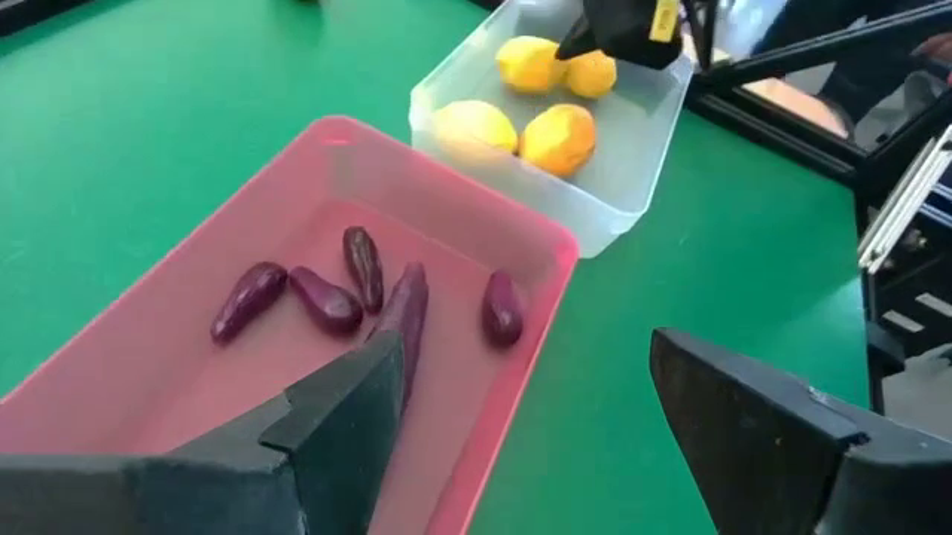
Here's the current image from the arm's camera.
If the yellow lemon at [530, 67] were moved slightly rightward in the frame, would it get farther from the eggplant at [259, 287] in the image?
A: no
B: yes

B

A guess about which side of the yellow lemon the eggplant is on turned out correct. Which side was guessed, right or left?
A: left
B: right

A

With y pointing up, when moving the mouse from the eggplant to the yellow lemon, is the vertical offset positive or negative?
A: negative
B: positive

B

